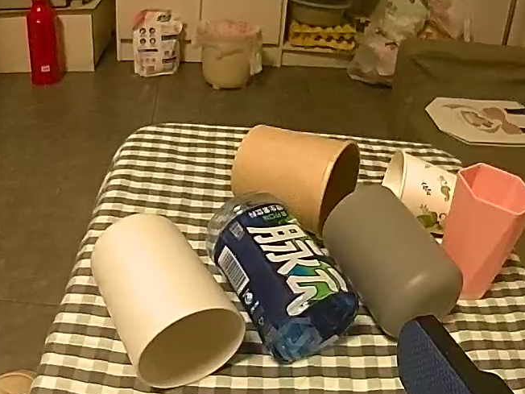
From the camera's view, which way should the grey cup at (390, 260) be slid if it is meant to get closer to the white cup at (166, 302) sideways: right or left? left
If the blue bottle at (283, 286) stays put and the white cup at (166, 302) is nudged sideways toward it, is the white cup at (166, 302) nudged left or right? right
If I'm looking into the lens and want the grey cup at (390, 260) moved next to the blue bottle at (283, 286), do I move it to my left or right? right
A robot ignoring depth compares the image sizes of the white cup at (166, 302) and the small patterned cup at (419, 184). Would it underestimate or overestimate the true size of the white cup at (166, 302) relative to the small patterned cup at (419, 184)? overestimate
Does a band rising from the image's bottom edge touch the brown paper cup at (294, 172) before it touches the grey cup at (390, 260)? no
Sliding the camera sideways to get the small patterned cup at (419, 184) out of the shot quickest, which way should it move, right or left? left
